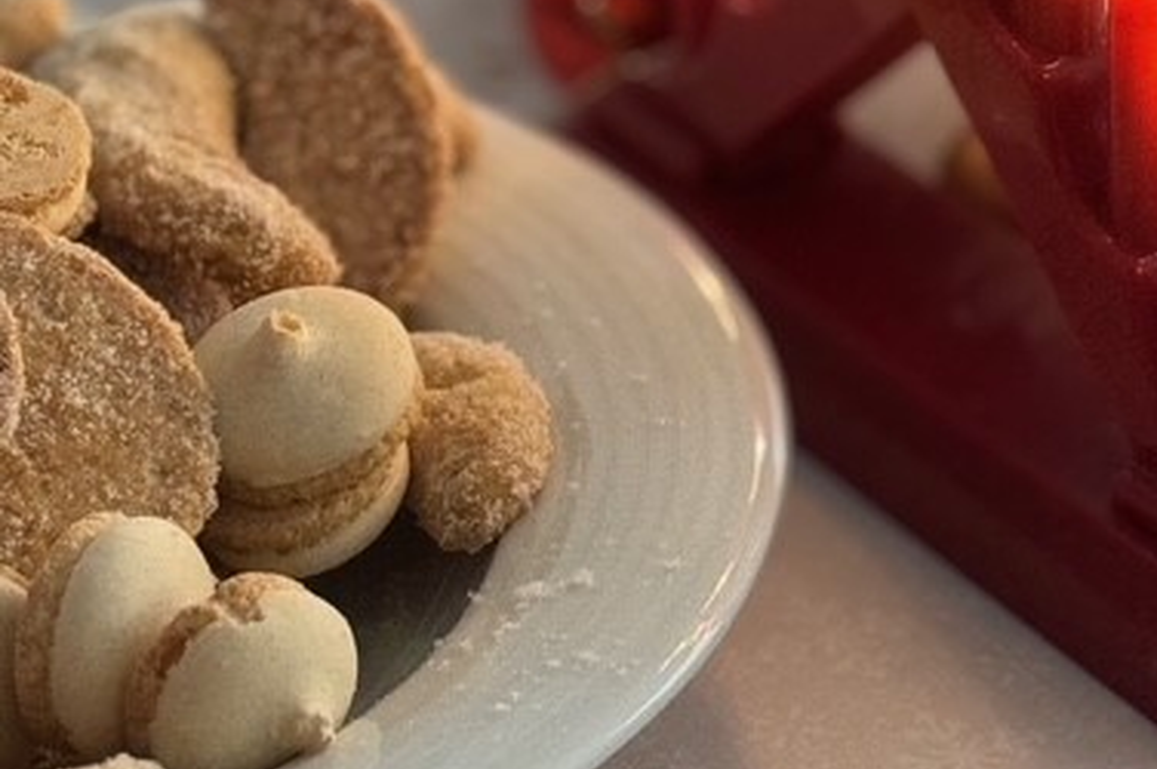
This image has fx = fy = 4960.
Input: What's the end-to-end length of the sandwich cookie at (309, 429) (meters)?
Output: The actual length of the sandwich cookie at (309, 429) is close to 0.039 m.
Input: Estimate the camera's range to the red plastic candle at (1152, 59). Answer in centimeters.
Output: The estimated depth of the red plastic candle at (1152, 59) from the camera is 67.3 cm.
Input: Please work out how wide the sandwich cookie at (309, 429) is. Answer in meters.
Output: Edge to edge, the sandwich cookie at (309, 429) spans 0.026 m.
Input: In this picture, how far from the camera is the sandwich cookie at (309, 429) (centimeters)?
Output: The camera is separated from the sandwich cookie at (309, 429) by 65.8 cm.
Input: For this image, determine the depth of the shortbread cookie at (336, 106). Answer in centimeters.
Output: The estimated depth of the shortbread cookie at (336, 106) from the camera is 73.6 cm.
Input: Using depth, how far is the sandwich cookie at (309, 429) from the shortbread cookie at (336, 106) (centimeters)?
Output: In the real scene, the sandwich cookie at (309, 429) and the shortbread cookie at (336, 106) are separated by 9.0 cm, point to point.
